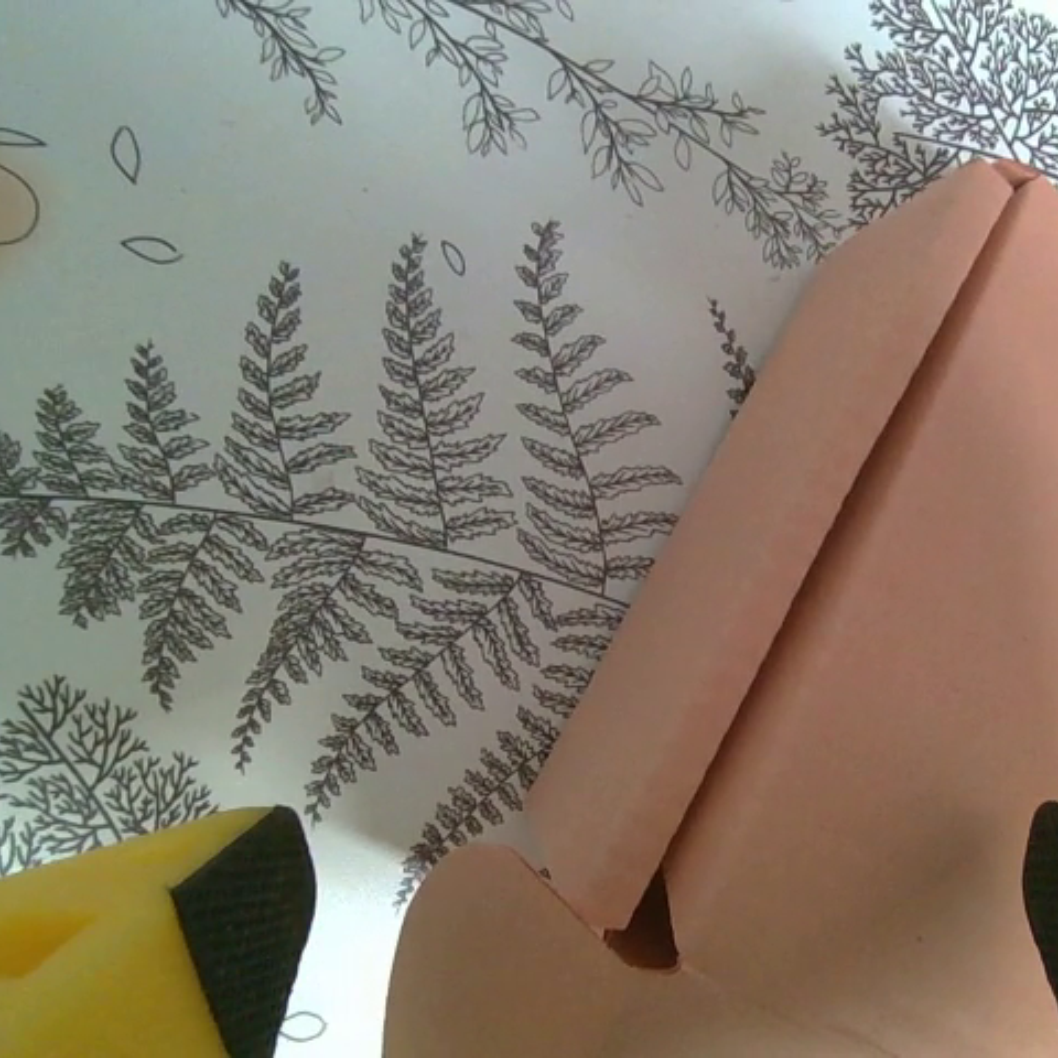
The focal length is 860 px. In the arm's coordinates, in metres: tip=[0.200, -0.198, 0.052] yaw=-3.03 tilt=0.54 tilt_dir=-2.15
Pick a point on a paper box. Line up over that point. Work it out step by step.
Paper box: pixel (1006, 552)
Where the gripper would land: (665, 844)
Error right in the image: about 0.044 m
Error up in the image: about 0.030 m
Image right, in the arm's axes = (cos(yaw), sin(yaw)) = (cos(-3.03), sin(-3.03)) = (-0.994, -0.111)
Image up, in the arm's axes = (-sin(yaw), cos(yaw)) = (0.111, -0.994)
Move = error right * image right + error up * image up = 0.044 * (-0.994, -0.111) + 0.030 * (0.111, -0.994) = (-0.040, -0.035) m
New position = tip + move = (0.200, -0.198) + (-0.040, -0.035) = (0.160, -0.233) m
Length of the move = sqrt((-0.040)^2 + (-0.035)^2) = 0.053 m
Lined up to begin with (within 0.02 m)? 0.053 >= 0.02, so no
